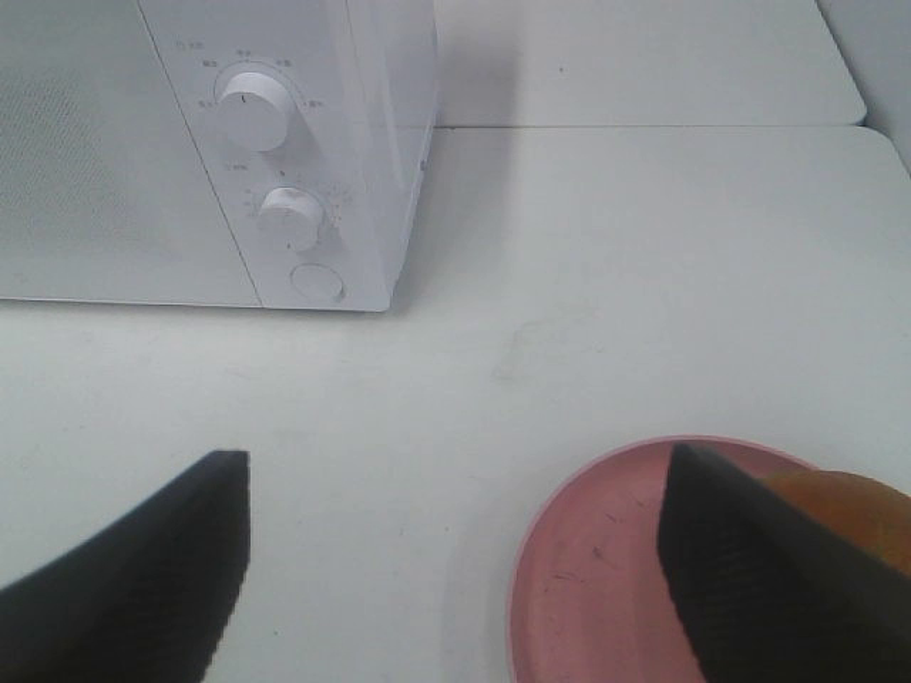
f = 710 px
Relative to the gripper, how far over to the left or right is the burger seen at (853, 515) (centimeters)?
16 cm to the right, roughly.
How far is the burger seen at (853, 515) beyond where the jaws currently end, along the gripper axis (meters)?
Looks like 0.14 m.
